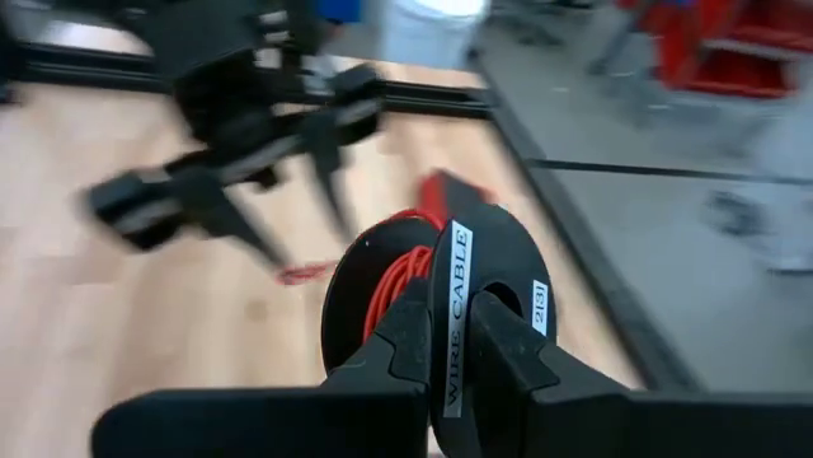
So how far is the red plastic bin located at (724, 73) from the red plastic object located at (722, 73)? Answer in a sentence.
distance from the red plastic bin located at (724, 73) to the red plastic object located at (722, 73) is roughly 2.4 centimeters
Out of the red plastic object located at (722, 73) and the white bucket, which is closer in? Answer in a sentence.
The nearer to the camera, of the red plastic object located at (722, 73) and the white bucket, is the white bucket.
